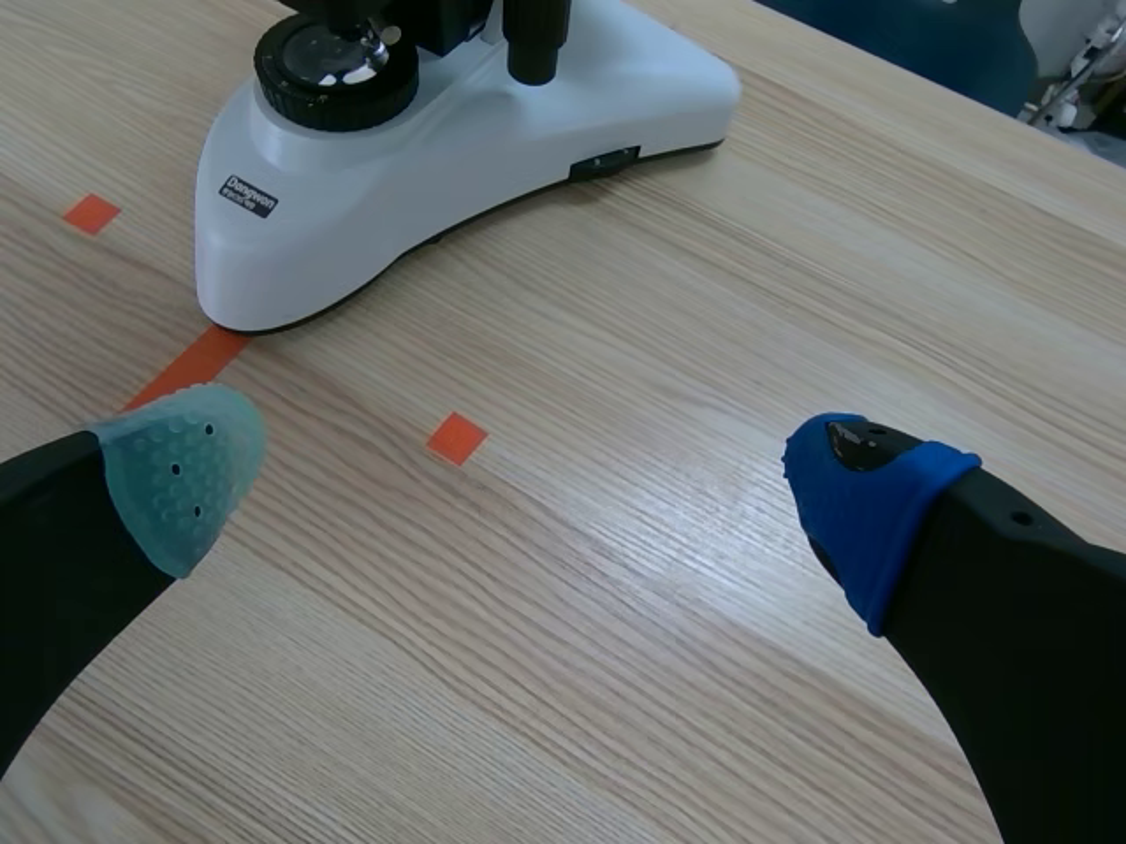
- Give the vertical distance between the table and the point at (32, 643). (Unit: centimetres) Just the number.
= 18.5
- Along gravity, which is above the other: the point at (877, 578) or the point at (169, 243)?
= point at (877, 578)
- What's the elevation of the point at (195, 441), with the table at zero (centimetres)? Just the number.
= 18.0
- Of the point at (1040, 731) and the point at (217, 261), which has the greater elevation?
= point at (1040, 731)
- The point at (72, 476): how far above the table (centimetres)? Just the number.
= 19.2
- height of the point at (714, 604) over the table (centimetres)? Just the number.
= 0.0
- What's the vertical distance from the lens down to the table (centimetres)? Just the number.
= 27.5
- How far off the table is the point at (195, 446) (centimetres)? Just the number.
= 18.0
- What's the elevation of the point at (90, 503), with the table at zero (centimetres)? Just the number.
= 18.8
